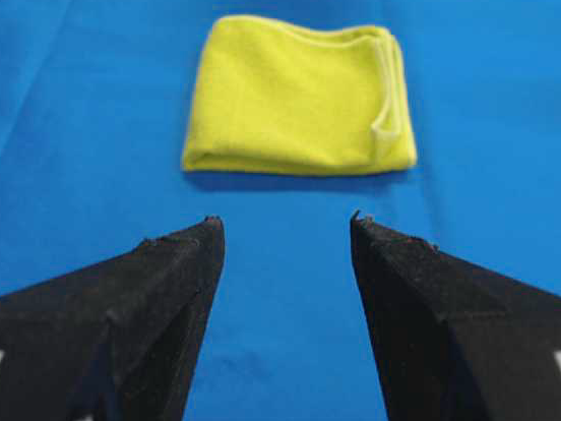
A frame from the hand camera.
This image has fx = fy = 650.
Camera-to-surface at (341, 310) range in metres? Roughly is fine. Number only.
0.34
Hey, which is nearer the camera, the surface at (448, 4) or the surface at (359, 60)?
surface at (359, 60)
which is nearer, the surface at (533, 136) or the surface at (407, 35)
surface at (533, 136)
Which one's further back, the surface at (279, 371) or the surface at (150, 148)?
surface at (150, 148)
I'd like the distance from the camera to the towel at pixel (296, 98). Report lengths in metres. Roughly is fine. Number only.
0.44
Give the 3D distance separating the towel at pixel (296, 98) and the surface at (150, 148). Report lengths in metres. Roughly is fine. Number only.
0.10
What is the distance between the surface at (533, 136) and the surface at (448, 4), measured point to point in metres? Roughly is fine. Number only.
0.17
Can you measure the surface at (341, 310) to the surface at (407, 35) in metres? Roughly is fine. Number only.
0.27
